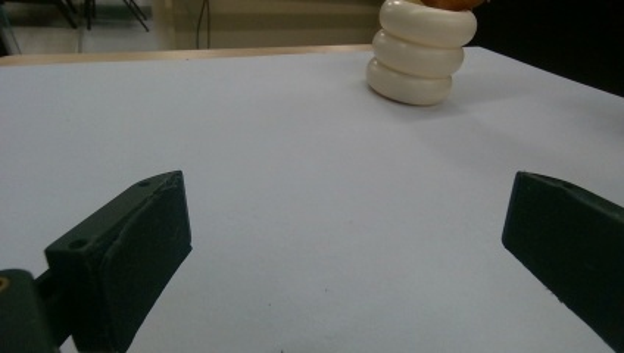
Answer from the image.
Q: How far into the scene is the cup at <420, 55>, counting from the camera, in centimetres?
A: 33.5 cm
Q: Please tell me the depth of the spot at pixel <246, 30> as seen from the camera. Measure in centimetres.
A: 149.7 cm
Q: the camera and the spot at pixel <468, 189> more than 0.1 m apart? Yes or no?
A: yes
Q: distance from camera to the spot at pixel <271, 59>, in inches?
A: 17.3 in
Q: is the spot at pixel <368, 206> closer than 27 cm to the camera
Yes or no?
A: yes
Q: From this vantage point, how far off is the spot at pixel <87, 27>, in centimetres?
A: 272.1 cm
